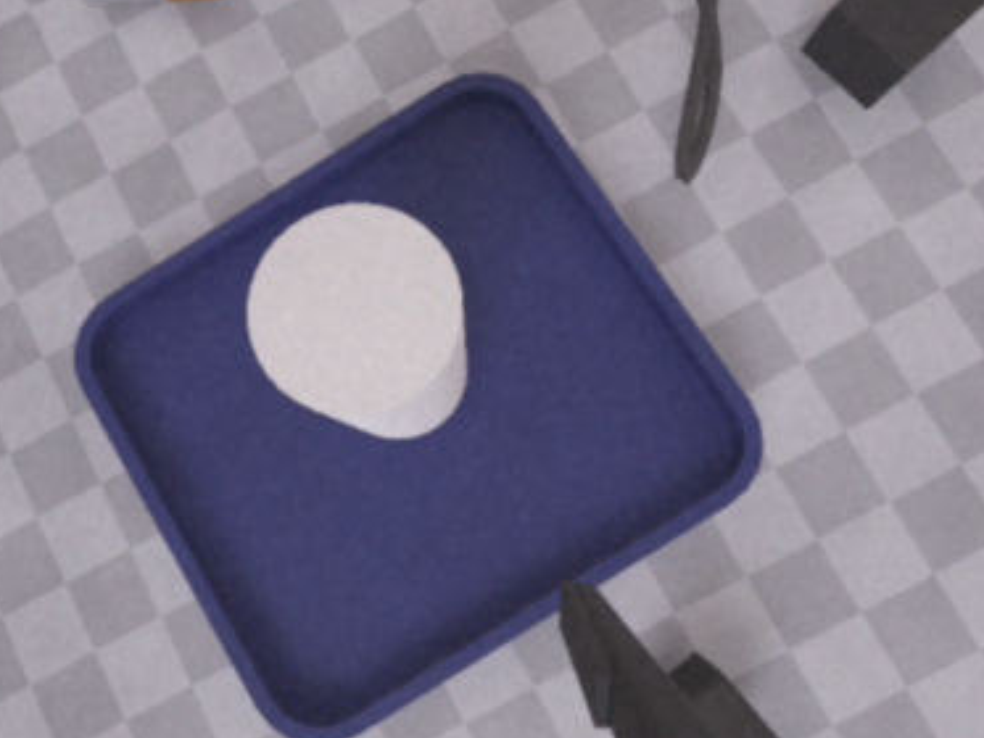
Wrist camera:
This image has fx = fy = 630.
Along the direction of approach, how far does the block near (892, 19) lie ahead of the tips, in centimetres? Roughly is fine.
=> around 12 cm
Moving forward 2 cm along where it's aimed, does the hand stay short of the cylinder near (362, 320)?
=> yes
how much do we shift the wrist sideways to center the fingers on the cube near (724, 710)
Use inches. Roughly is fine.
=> right: 4 in
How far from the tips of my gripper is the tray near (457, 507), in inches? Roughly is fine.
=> around 4 in
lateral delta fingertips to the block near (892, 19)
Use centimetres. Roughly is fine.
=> right: 17 cm
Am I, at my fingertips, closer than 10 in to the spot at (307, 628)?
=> yes
